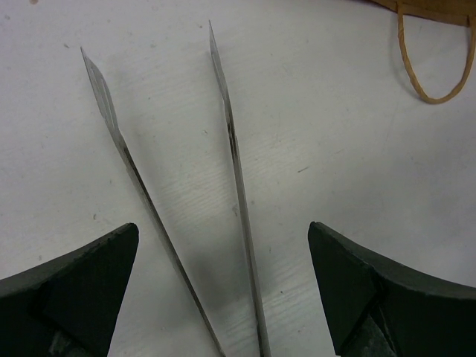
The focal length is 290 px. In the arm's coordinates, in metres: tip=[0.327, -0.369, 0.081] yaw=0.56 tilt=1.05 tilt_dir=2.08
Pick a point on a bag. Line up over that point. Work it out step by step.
Bag: pixel (442, 13)
Where the gripper would land: (222, 232)
Error right in the picture: about 0.204 m
Error up in the picture: about 0.203 m
Picture right, in the arm's axes = (cos(yaw), sin(yaw)) = (cos(0.56), sin(0.56)) = (0.847, 0.531)
Picture up, in the arm's axes = (-sin(yaw), cos(yaw)) = (-0.531, 0.847)
Move = error right * picture right + error up * picture up = 0.204 * (0.847, 0.531) + 0.203 * (-0.531, 0.847) = (0.065, 0.280) m
New position = tip + move = (0.327, -0.369) + (0.065, 0.280) = (0.392, -0.089) m
Distance to move = sqrt(0.065^2 + 0.280^2) = 0.287 m
Already lined up (within 0.02 m)? 0.287 >= 0.02, so no
